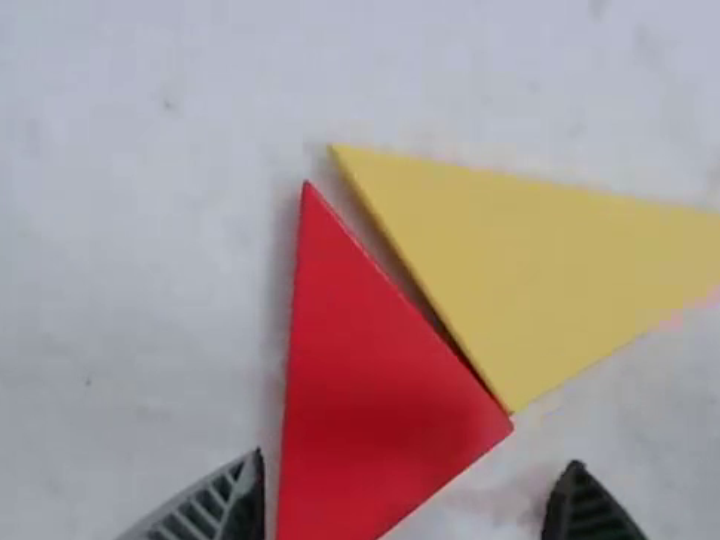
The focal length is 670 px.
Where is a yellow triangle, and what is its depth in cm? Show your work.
Pixel: (541, 260)
Edge pixels: (514, 411), (557, 184)
Size in the image = √((557 - 514)² + (411 - 184)²) = 231 px
True size ≈ 4.5 cm
Distance = focal length · true size / size in the image = 670 · 4.5 / 231 = 13.1 cm
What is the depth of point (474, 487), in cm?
14.9
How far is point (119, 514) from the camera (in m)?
0.153
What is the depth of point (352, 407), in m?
0.137
